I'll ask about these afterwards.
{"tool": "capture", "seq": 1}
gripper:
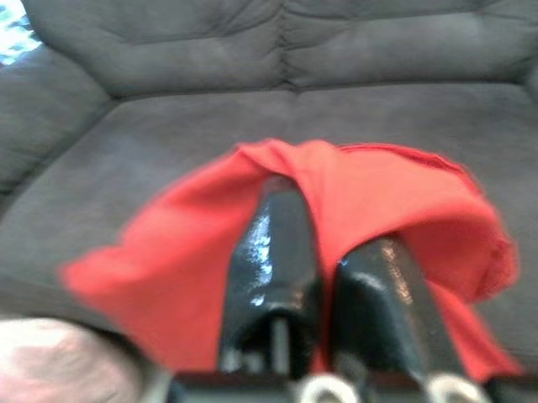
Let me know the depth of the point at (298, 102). 0.712 meters.
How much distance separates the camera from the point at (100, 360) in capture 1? 0.572 meters.
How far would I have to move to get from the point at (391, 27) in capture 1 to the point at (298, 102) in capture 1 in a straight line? 0.226 meters.
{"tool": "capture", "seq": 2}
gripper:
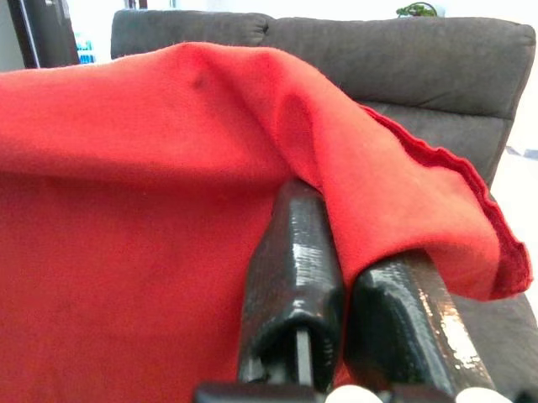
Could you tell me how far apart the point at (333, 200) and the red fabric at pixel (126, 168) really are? 0.058 meters.
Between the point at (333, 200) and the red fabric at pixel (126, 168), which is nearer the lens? The point at (333, 200).
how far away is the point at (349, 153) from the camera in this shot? 0.065 meters.
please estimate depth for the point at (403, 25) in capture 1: 0.636 meters.
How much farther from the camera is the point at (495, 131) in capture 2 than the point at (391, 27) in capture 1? 0.170 meters.
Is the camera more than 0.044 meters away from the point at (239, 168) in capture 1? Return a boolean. True
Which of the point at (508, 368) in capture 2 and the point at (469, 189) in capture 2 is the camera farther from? The point at (508, 368) in capture 2.
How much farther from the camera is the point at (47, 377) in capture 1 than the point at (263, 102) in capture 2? 0.442 meters.
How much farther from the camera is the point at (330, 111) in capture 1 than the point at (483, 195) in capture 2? 0.537 meters.
